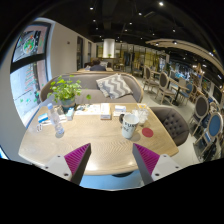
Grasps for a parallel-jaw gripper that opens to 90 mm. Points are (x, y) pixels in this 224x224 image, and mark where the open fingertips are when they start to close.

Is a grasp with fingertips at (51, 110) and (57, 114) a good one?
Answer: No

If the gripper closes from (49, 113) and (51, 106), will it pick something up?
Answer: Yes

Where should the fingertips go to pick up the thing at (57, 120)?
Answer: [[47, 110], [55, 107]]

